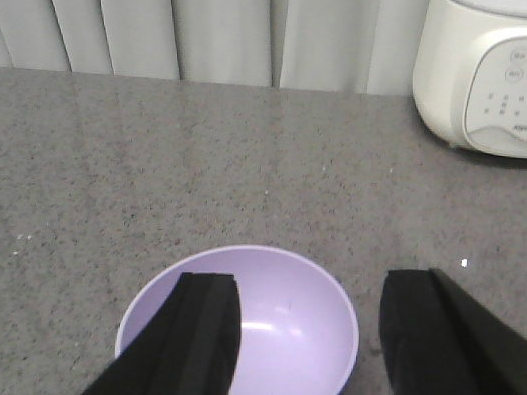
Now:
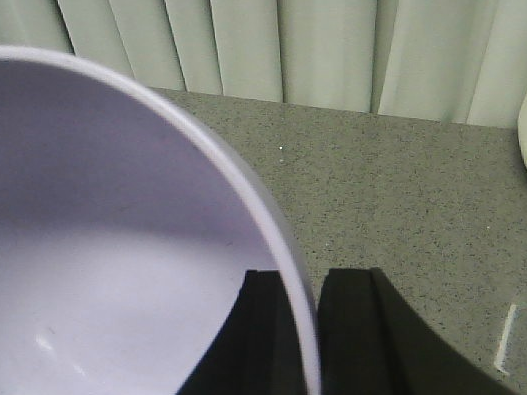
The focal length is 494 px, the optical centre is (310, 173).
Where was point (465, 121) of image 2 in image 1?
[364, 91]
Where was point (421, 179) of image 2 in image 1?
[324, 136]
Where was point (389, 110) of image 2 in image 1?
[290, 82]
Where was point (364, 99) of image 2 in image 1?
[264, 74]
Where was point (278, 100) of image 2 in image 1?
[174, 78]
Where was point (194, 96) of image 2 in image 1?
[80, 75]
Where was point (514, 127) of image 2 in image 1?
[410, 93]
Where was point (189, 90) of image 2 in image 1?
[75, 70]
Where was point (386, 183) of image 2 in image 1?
[289, 140]
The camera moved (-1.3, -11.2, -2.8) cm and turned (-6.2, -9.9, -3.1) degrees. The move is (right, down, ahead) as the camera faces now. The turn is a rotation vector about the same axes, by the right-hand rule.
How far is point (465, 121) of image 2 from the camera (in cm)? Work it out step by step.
In image 1: (364, 91)
Lens distortion: small
Corrected for the turn = (364, 91) rotated by (6.2, 9.9, 3.1) degrees = (462, 36)
Disparity in y = 36 - 121 = -85 px
Pixels from centre = 36 - 173 = -137 px
Depth = (focal length × move down - pixels from centre × move ahead) / disparity = (494 × (-11.2) - (-137) × (-2.8)) / (-85) = (-5532.8 - 383.6) / (-85) = -5916.4 / (-85) = 69.6 cm
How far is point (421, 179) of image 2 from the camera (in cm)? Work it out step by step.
In image 1: (324, 136)
Lens distortion: small
Corrected for the turn = (324, 136) rotated by (6.2, 9.9, 3.1) degrees = (415, 83)
Disparity in y = 83 - 179 = -96 px
Pixels from centre = 83 - 173 = -90 px
Depth = (focal length × move down - pixels from centre × move ahead) / disparity = (494 × (-11.2) - (-90) × (-2.8)) / (-96) = (-5532.8 - 252) / (-96) = -5784.8 / (-96) = 60.3 cm
